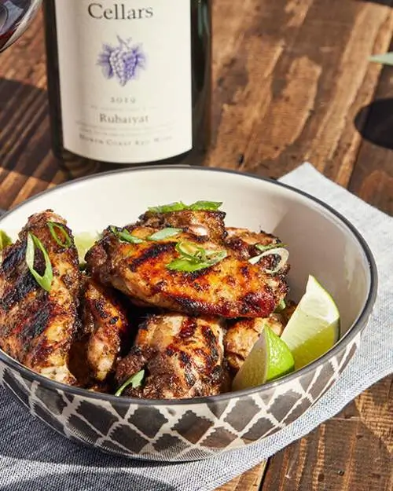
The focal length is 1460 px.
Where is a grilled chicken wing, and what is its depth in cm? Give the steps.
Pixel: (181, 286)
Edges: (87, 254), (280, 298)
Size in pixels = √((280 − 87)² + (298 − 254)²) = 198 px
Physical size ≈ 7.8 cm
Distance from the camera = focal length × physical size / size in pixels = 1460 × 7.8 / 198 = 57.5 cm
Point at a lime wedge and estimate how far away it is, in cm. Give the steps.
Pixel: (312, 325)
Edges: (300, 368), (321, 287)
Size in pixels = √((321 − 300)² + (368 − 287)²) = 84 px
Physical size ≈ 3.4 cm
Distance from the camera = focal length × physical size / size in pixels = 1460 × 3.4 / 84 = 59.1 cm
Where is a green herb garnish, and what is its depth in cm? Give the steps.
Pixel: (185, 207)
Edges: (148, 209), (222, 203)
Size in pixels = √((222 − 148)² + (209 − 203)²) = 74 px
Physical size ≈ 3.2 cm
Distance from the camera = focal length × physical size / size in pixels = 1460 × 3.2 / 74 = 63.1 cm
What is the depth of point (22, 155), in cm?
81.7
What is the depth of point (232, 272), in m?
0.573
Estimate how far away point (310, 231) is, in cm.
65.1
